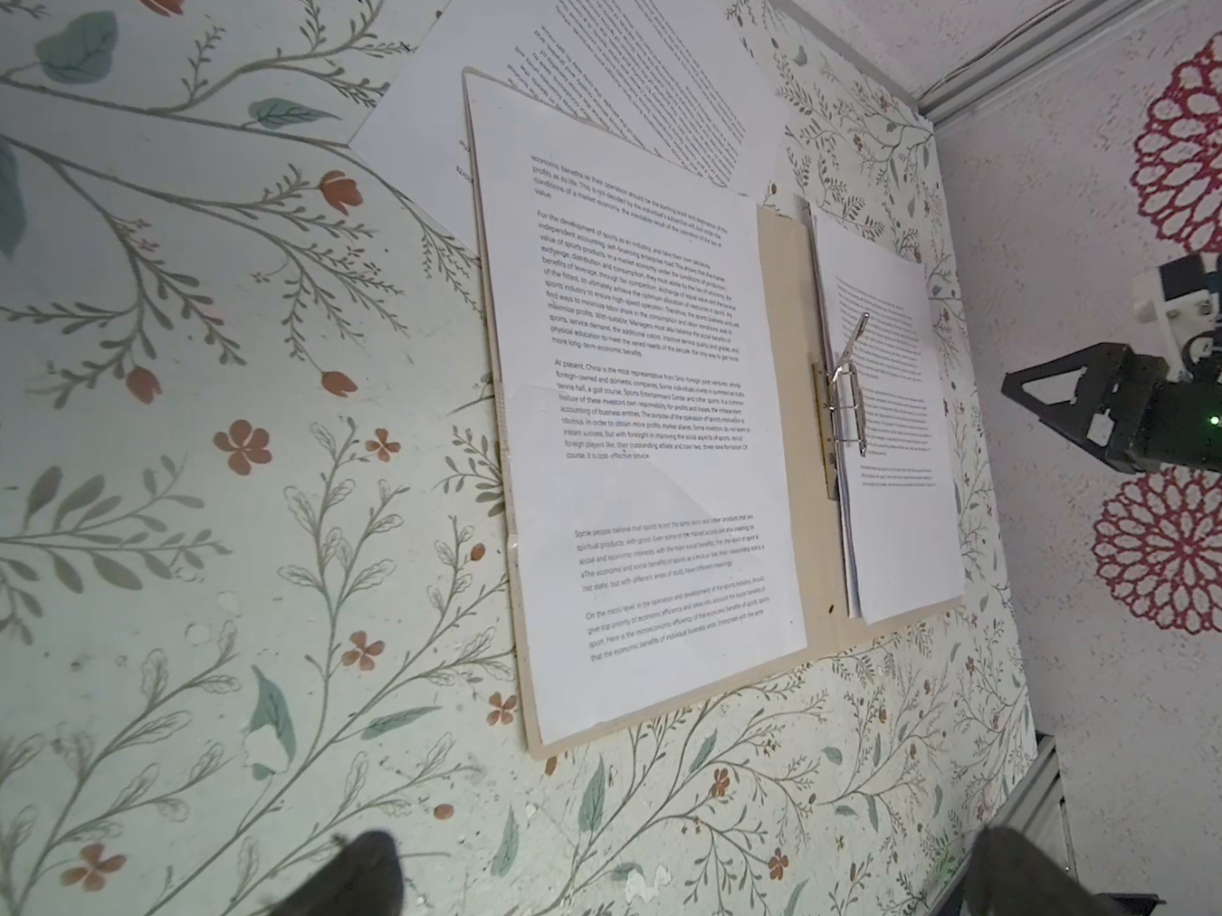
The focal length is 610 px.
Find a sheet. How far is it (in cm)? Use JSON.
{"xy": [642, 433], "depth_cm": 33.8}
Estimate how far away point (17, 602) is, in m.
0.171
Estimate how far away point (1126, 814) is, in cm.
71.5
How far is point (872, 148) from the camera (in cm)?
59.6
